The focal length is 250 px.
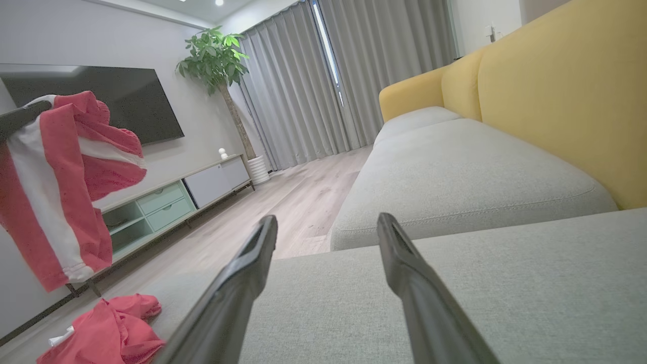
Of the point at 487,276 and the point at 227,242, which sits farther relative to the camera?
the point at 227,242

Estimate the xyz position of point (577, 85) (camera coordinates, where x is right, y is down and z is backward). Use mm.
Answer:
(529, -244, -493)

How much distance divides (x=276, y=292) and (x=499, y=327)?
26.4 cm

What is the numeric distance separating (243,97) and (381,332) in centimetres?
413.3

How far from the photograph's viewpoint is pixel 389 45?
3004 millimetres

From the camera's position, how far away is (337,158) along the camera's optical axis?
324.6 centimetres

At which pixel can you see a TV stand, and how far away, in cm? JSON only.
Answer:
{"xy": [167, 202], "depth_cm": 206.2}

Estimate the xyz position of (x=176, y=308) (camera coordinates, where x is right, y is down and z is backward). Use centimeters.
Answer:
(-24.5, 17.6, -40.8)

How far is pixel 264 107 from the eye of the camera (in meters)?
3.748

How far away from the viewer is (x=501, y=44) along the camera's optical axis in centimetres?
95.5

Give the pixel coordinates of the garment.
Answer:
(50,192)

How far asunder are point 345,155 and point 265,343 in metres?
3.129

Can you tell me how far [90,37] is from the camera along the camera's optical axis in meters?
2.015

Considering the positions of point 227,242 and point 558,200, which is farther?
point 227,242

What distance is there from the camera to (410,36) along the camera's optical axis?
290.5 centimetres

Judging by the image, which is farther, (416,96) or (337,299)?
(416,96)

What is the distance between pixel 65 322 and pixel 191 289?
1620mm

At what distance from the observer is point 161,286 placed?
1.745 ft

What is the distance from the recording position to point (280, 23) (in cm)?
324.9
